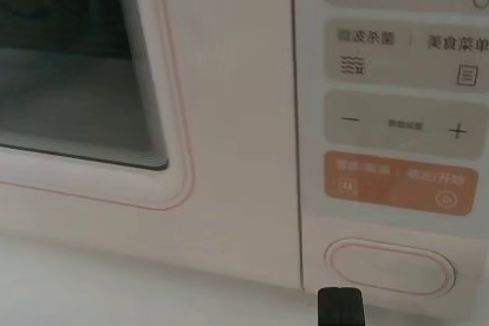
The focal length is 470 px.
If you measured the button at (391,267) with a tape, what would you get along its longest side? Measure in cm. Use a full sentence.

The longest measurement of the button at (391,267) is around 5.7 centimeters.

